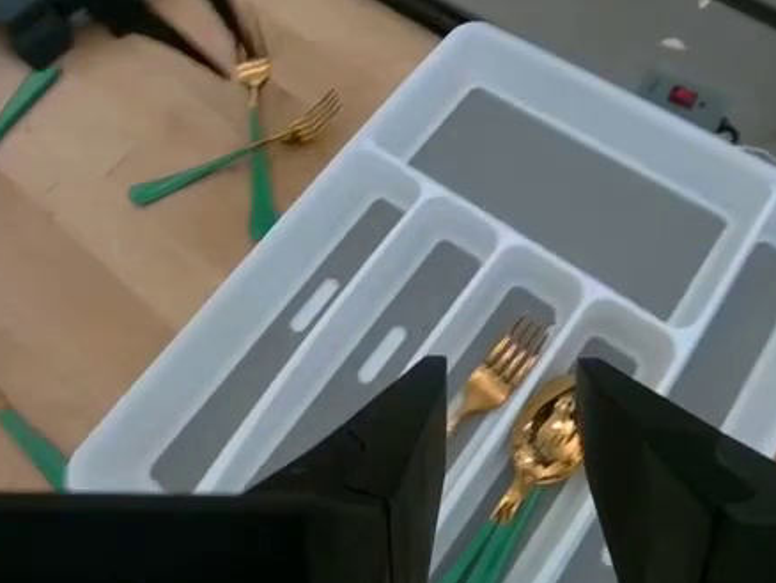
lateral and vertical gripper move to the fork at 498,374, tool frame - Right by 1.2 cm and down by 12.3 cm.
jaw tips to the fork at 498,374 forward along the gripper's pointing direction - 21.2 cm.
